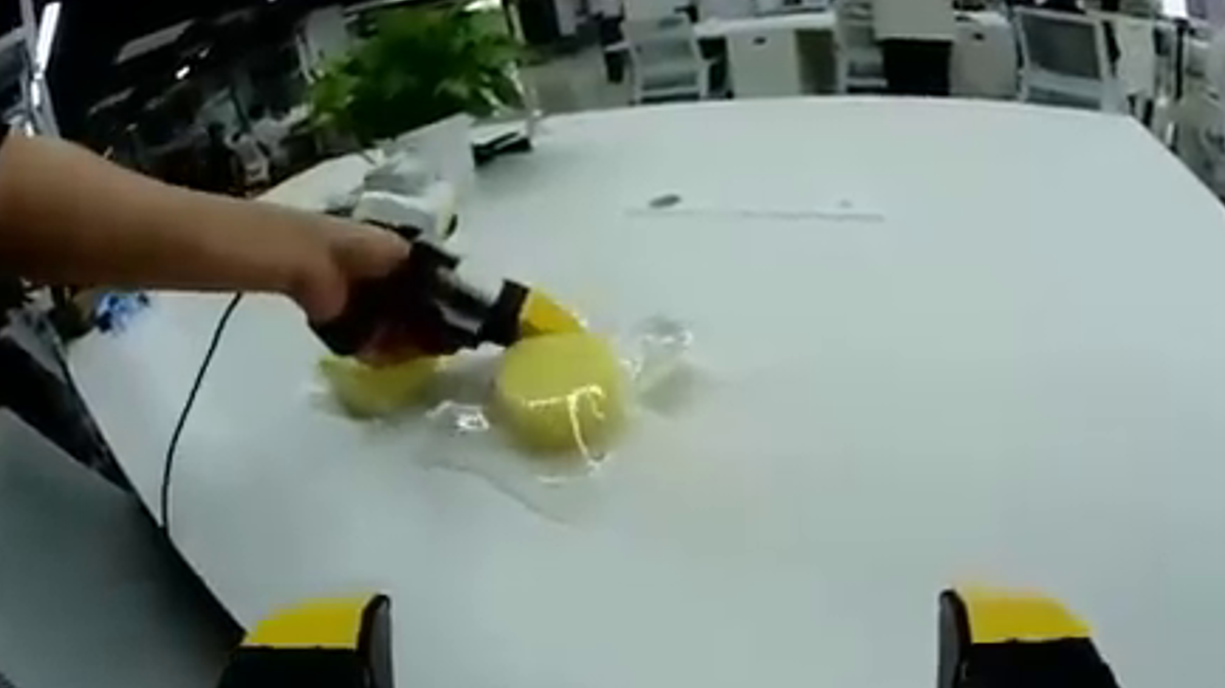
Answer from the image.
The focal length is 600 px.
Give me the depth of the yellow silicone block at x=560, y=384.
13.6 inches
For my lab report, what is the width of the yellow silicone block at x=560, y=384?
3.1 inches
